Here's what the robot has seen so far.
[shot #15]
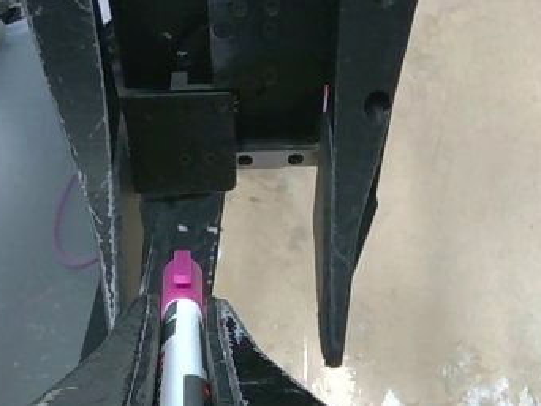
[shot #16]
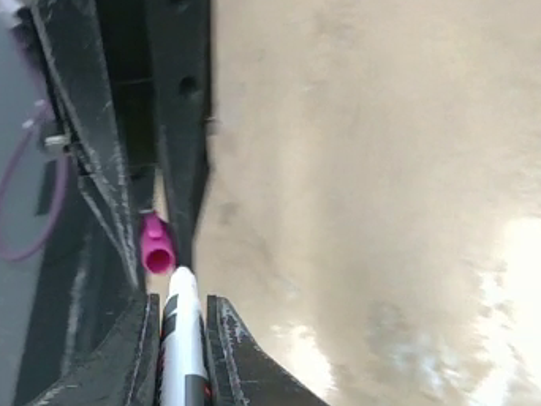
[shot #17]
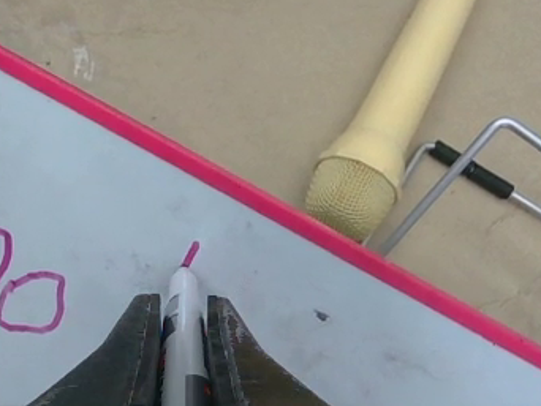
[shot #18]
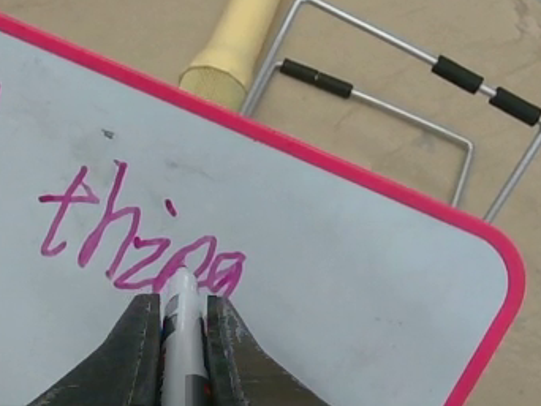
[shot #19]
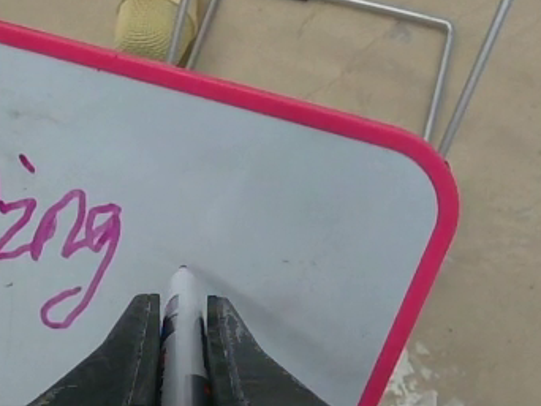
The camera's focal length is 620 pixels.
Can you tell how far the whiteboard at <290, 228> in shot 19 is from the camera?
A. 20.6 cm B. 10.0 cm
A
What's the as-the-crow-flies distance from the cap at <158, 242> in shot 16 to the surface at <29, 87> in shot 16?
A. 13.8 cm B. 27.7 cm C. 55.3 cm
C
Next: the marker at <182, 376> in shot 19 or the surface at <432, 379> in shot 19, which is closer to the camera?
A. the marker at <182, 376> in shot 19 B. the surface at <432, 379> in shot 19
A
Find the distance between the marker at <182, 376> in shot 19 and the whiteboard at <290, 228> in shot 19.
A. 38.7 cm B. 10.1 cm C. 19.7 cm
B
